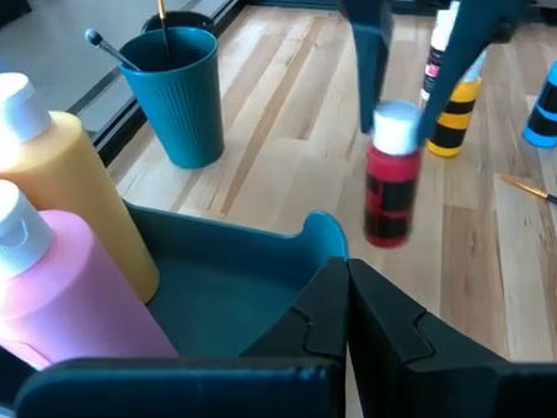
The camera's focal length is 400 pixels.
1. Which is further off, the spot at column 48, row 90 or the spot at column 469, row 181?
spot at column 48, row 90
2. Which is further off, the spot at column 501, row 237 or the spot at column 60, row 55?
spot at column 60, row 55
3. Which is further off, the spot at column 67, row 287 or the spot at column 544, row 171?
spot at column 544, row 171
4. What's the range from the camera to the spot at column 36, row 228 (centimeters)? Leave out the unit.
14.2
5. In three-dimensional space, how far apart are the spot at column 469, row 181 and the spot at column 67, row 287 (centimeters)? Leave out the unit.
32.2
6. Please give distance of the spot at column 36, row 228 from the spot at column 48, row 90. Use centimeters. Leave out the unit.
258.0
